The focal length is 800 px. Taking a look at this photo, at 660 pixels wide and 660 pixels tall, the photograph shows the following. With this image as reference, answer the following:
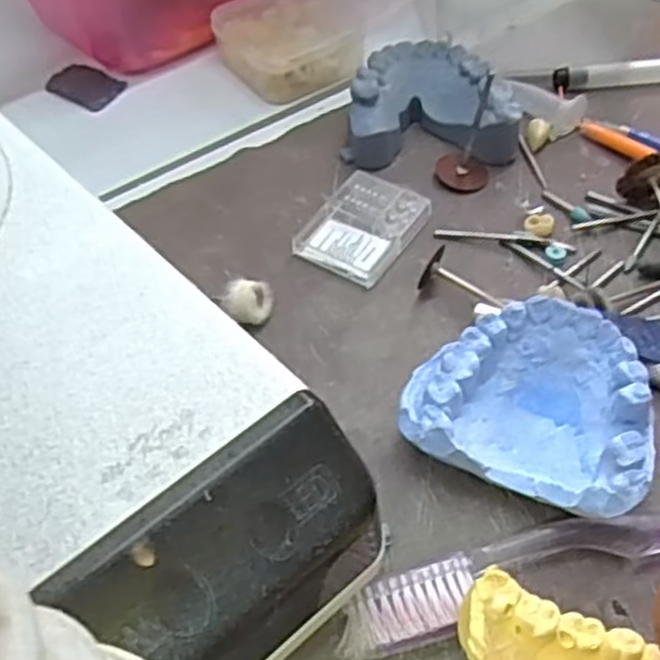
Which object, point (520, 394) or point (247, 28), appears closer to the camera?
point (520, 394)

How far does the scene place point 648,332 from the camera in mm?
257

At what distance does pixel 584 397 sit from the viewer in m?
0.230

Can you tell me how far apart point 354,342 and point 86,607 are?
0.139 meters

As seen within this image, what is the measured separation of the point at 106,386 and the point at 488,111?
19.7cm

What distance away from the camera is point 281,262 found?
292 millimetres

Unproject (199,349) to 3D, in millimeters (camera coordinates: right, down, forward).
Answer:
(-29, 5, 182)

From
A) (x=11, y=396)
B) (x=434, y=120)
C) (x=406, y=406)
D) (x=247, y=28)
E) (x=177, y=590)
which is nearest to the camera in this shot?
(x=177, y=590)

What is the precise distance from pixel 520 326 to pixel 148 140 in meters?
0.188

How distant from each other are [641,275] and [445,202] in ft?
0.254

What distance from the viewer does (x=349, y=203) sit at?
0.303 meters

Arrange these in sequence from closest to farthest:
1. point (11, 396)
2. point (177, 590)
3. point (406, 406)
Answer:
point (177, 590) < point (11, 396) < point (406, 406)

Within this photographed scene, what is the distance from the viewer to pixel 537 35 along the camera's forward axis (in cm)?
37.1

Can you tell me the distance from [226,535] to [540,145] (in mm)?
228

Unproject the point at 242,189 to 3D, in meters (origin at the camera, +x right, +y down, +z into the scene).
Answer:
(-0.034, -0.055, 0.318)

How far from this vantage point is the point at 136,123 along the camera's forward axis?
35.4 centimetres

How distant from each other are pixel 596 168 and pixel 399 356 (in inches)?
4.87

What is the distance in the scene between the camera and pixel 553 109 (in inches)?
12.91

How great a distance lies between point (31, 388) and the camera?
0.584 ft

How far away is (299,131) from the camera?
0.342m

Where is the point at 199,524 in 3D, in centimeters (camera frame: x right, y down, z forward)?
(-2.6, 3.9, 15.8)

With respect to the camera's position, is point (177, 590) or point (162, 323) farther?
point (162, 323)

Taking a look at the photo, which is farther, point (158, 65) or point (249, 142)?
point (158, 65)
